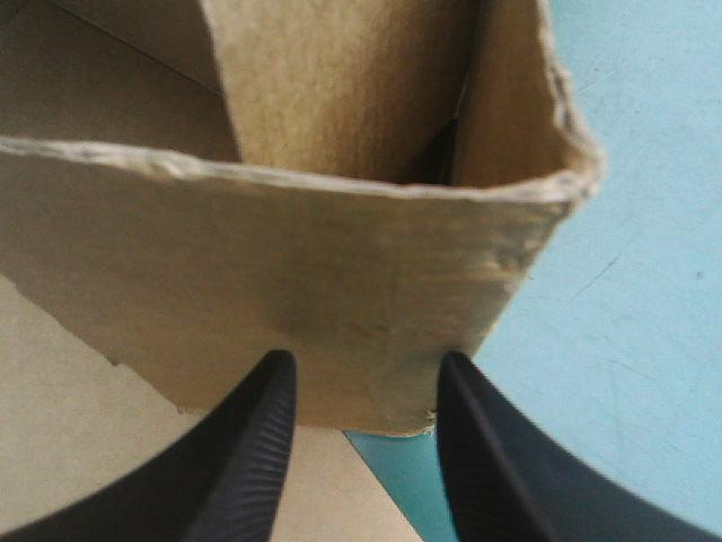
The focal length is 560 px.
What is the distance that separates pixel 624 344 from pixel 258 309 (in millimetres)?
180

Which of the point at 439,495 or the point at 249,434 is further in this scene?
the point at 439,495

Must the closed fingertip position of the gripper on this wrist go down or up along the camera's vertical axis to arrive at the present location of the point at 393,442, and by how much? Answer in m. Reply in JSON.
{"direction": "down", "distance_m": 0.049}

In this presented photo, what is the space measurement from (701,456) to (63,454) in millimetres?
262

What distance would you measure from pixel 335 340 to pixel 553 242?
160mm

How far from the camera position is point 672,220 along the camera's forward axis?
0.257m

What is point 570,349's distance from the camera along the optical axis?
0.239m

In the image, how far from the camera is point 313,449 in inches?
9.18

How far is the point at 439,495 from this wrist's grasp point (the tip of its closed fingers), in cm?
12.6

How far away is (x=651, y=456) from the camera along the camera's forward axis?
0.222 metres

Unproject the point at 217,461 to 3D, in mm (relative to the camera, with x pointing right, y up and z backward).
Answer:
(-20, -30, -77)

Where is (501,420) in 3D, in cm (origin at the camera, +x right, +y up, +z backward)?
(2.3, -2.8, -9.0)

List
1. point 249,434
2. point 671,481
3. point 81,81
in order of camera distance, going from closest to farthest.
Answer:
point 249,434, point 671,481, point 81,81

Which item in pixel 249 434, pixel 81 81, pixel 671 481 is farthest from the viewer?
pixel 81 81

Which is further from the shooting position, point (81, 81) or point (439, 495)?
point (81, 81)

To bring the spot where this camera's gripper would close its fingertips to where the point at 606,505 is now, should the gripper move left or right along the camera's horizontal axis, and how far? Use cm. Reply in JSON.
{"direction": "right", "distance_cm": 2.8}

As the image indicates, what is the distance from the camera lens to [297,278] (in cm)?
10.4

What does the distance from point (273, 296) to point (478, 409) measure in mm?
46

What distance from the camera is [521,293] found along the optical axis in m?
0.250

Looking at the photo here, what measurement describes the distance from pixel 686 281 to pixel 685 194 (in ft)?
0.140

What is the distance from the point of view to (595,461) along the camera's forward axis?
0.731ft

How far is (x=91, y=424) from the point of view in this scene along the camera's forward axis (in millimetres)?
245

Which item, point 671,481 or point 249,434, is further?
point 671,481

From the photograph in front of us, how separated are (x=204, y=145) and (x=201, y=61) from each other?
0.042m

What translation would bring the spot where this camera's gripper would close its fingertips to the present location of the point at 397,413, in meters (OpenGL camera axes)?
(0.012, -0.026, -0.070)

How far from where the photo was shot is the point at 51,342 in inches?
10.19

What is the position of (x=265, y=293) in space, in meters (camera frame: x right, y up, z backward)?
(-0.019, -0.010, -0.112)
